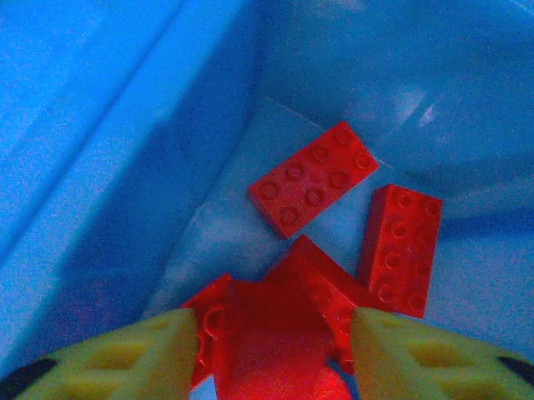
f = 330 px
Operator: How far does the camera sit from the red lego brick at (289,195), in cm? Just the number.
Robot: 16.0
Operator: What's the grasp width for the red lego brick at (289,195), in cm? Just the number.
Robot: 3.1
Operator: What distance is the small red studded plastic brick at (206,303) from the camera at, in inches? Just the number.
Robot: 5.8
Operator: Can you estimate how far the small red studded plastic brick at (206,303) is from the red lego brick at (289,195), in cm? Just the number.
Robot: 6.4
